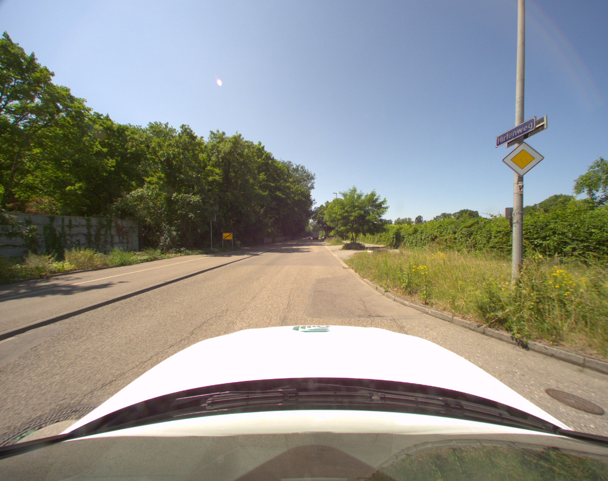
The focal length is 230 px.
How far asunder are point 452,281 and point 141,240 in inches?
841

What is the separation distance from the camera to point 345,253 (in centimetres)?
2083

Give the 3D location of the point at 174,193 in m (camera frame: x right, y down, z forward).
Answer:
(-10.97, -3.70, 18.65)

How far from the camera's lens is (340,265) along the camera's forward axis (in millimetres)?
12117

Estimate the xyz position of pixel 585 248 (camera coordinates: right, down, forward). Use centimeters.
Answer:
(882, 28, 723)

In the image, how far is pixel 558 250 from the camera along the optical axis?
8.10 metres

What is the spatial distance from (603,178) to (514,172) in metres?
12.4

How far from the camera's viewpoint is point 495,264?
26.1 ft

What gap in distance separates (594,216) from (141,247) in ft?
82.9

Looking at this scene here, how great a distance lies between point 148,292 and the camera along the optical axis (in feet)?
20.1

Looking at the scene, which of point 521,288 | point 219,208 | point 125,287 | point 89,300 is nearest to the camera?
point 521,288

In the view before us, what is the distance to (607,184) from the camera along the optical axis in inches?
451

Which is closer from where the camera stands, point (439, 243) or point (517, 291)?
point (517, 291)

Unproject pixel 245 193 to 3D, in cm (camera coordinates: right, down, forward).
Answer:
(-653, -474, 2377)

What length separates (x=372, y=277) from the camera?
7600 millimetres

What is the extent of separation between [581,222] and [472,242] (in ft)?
17.2

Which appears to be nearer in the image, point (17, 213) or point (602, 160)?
point (17, 213)

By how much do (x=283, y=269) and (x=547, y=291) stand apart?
27.9 feet

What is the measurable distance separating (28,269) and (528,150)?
1388 cm

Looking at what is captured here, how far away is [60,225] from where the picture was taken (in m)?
13.4

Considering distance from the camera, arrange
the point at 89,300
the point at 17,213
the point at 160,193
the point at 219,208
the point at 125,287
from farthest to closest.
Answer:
the point at 219,208, the point at 160,193, the point at 17,213, the point at 125,287, the point at 89,300

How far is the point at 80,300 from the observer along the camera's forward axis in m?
5.02

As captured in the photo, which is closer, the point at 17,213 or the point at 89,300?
the point at 89,300
